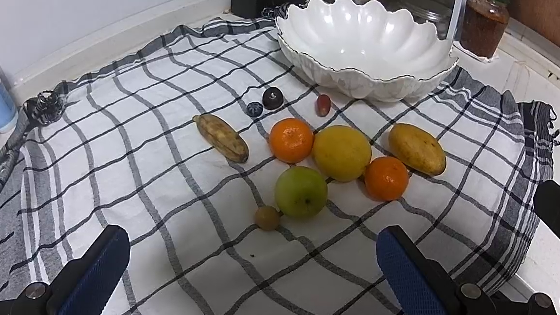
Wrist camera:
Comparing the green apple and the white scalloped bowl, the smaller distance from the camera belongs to the green apple.
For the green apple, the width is 5 cm.
